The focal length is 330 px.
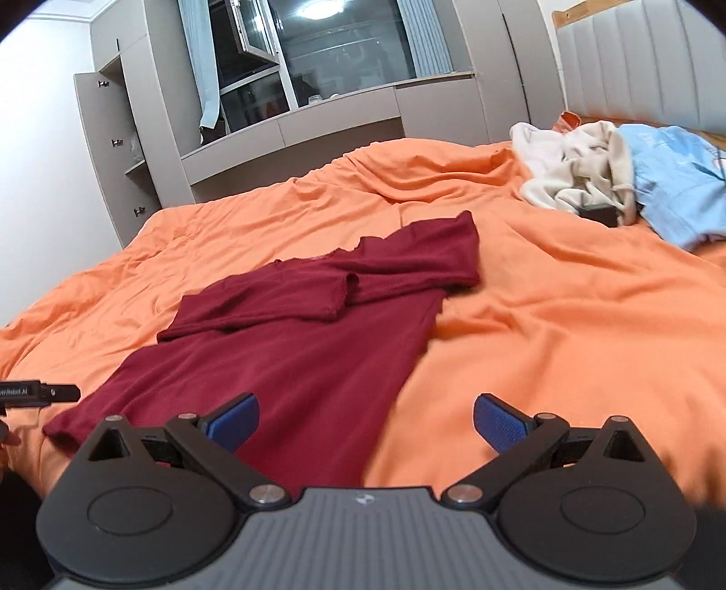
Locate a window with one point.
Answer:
(336, 50)

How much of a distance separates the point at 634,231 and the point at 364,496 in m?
0.526

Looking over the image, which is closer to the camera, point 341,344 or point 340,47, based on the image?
point 341,344

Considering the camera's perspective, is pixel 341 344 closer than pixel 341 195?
Yes

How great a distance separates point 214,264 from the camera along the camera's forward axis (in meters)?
0.784

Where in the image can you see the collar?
[320, 262]

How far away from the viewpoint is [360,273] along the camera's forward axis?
0.475 meters

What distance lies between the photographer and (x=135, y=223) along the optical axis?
191.9 cm

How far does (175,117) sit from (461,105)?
178.7cm

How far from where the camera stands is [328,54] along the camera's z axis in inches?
81.90

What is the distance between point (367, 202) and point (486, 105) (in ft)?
4.167

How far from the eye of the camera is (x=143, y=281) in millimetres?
894

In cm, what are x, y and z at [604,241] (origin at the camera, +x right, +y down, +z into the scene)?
(31.4, -9.7, 35.8)

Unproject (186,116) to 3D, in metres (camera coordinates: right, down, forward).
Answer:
(-1.239, -1.356, 1.761)

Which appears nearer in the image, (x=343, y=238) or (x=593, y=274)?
(x=593, y=274)

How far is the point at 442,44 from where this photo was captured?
165.8 cm

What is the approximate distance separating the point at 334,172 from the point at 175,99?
66.71 inches

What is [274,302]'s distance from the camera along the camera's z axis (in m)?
0.447

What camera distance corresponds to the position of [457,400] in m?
0.204
